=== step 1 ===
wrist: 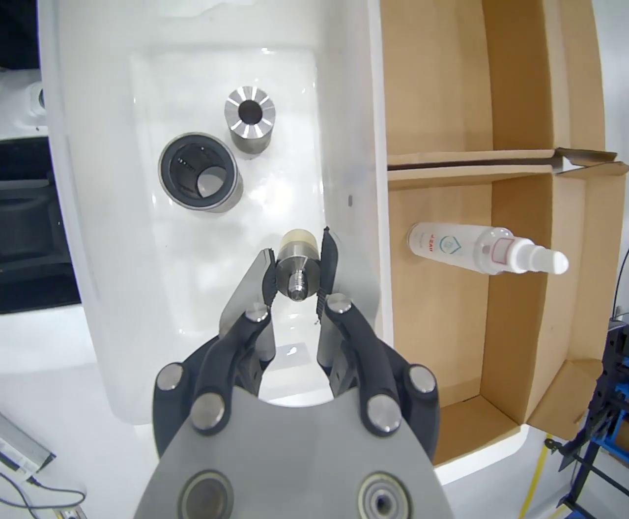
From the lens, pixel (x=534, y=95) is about 0.218m away.
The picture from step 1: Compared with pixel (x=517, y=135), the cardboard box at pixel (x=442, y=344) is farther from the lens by 0.061m.
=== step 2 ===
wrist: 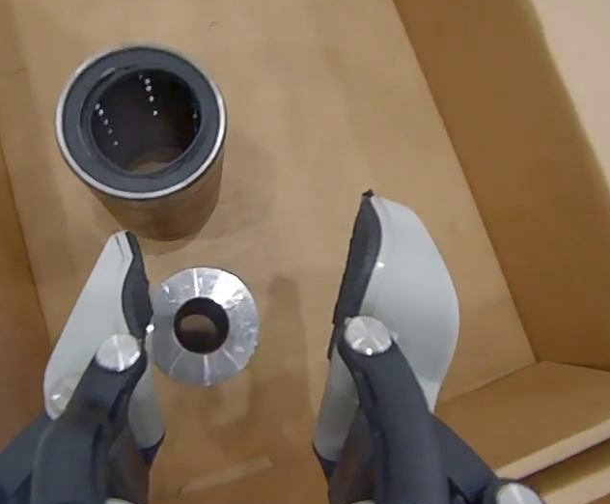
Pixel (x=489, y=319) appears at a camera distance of 0.213m.
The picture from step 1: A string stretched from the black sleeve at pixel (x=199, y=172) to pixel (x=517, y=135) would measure 0.340m.
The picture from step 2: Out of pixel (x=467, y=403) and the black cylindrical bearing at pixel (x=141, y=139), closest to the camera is the black cylindrical bearing at pixel (x=141, y=139).
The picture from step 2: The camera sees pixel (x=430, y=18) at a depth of 0.208m.
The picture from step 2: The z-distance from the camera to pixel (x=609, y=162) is 0.162m.
